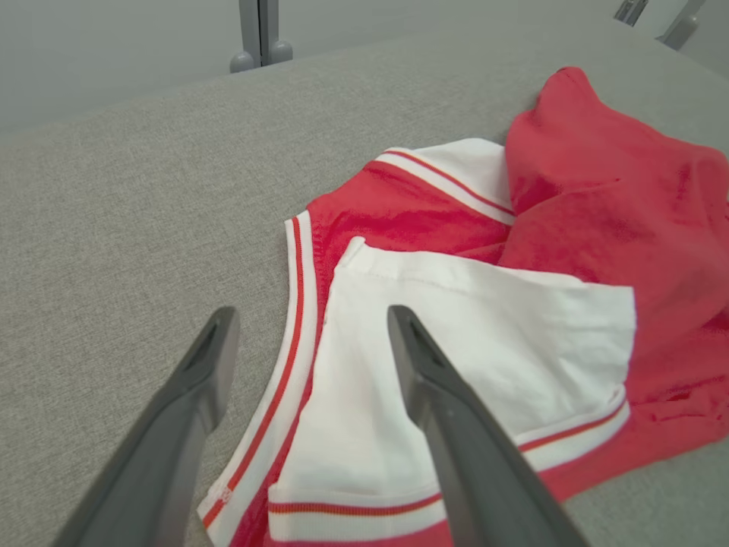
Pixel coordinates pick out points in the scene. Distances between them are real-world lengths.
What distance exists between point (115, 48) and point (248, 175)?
39.3cm

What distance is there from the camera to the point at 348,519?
13.7cm

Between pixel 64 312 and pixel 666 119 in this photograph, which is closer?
pixel 64 312

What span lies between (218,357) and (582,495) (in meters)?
0.186

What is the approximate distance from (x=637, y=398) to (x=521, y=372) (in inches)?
3.17

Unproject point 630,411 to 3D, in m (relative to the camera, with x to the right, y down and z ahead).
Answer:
(0.125, 0.065, 0.189)

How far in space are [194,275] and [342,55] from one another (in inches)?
10.98

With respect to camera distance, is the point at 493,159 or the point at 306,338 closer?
the point at 306,338

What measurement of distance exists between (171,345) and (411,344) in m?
0.131

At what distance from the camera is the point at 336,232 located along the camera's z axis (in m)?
0.212

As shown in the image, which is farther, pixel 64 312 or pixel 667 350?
pixel 667 350

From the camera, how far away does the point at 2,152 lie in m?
0.237

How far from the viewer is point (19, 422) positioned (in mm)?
143

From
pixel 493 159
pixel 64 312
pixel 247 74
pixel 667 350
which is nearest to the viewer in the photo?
pixel 64 312

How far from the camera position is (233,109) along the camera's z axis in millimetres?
284

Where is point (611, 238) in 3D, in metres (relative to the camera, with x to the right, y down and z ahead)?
(0.103, -0.015, 0.167)

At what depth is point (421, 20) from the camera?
70.0cm

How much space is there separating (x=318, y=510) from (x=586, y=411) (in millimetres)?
110

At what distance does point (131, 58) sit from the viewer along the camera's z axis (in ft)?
1.507

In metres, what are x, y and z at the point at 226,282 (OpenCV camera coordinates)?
(-0.073, 0.005, 0.192)

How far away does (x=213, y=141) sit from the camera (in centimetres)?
25.5

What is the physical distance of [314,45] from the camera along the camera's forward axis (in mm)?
622

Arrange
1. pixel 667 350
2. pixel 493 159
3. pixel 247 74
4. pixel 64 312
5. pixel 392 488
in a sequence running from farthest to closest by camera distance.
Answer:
pixel 247 74
pixel 493 159
pixel 667 350
pixel 64 312
pixel 392 488
